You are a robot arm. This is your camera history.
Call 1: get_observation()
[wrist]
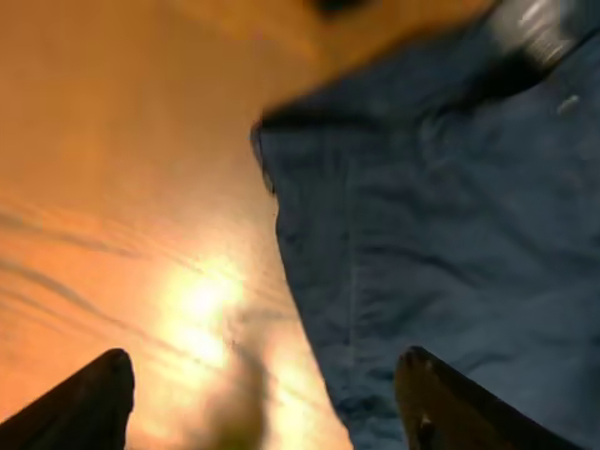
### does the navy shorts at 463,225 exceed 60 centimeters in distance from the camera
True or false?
False

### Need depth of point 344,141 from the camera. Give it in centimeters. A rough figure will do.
Roughly 30 centimeters.

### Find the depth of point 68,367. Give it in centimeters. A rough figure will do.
Close to 34 centimeters.

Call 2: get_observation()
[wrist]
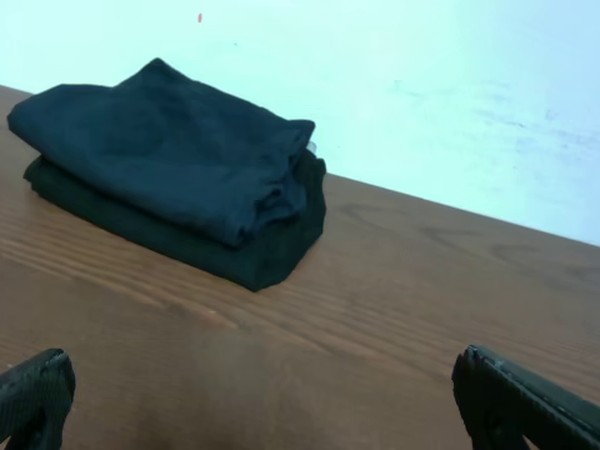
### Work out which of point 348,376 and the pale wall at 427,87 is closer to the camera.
Closer: point 348,376

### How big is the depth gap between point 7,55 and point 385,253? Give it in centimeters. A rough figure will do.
Close to 10 centimeters.

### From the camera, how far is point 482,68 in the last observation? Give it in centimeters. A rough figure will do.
About 54 centimeters from the camera.

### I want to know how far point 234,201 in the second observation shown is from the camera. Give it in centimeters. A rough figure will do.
Roughly 35 centimeters.

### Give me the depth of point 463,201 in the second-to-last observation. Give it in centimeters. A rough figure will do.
Its depth is about 31 centimeters.

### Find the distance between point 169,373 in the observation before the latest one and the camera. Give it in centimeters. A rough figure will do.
34 centimeters from the camera.

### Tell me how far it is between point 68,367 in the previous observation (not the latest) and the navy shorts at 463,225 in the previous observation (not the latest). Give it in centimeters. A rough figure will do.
Around 35 centimeters, point to point.

